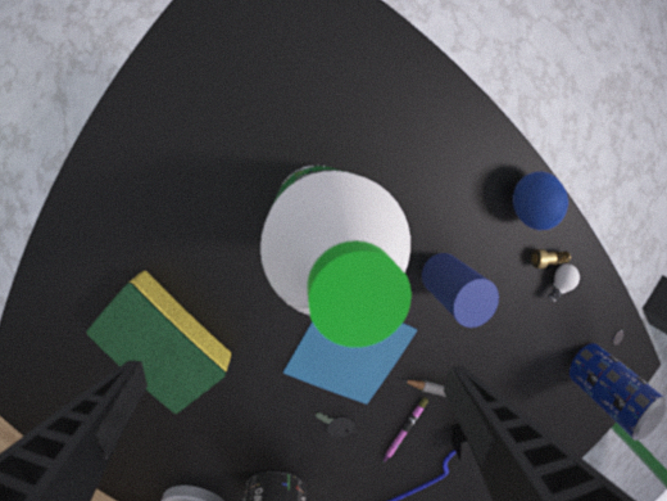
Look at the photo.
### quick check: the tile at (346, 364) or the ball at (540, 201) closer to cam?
ball

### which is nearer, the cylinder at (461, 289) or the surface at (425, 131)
cylinder at (461, 289)

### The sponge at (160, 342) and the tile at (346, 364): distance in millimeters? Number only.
168

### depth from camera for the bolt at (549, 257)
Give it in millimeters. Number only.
312

